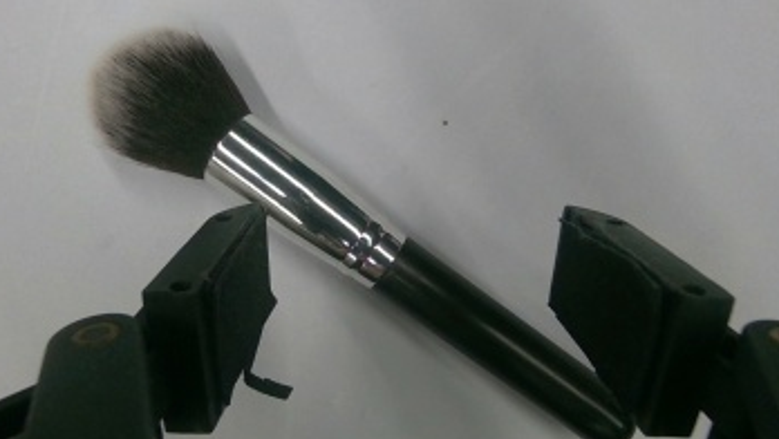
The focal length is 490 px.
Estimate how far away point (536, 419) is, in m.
0.141
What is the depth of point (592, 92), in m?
0.137
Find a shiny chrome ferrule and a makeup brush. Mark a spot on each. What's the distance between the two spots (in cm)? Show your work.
Shiny chrome ferrule: at (254, 166), depth ≈ 11.4 cm
Makeup brush: at (177, 122), depth ≈ 10.9 cm
Offset across the image ≈ 1.9 cm
Depth offset = 11.4 - 10.9 = 0.5 cm
Distance = √(offset across the image² + depth offset²) = √(1.9² + 0.5²) = 2.0 cm
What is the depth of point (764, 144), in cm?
13.9
